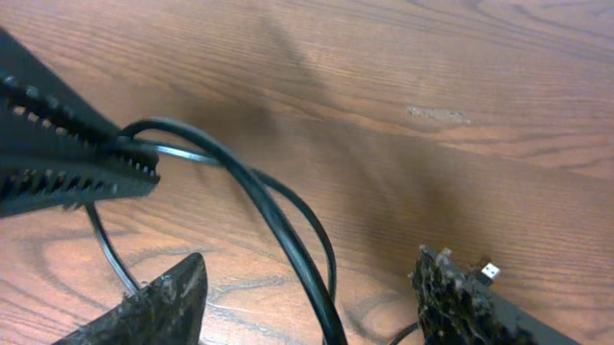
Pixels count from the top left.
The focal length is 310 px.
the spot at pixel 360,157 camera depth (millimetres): 367
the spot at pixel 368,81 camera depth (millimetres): 414
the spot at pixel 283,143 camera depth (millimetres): 373
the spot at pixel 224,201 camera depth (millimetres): 341
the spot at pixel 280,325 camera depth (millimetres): 292
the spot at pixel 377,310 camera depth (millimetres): 299
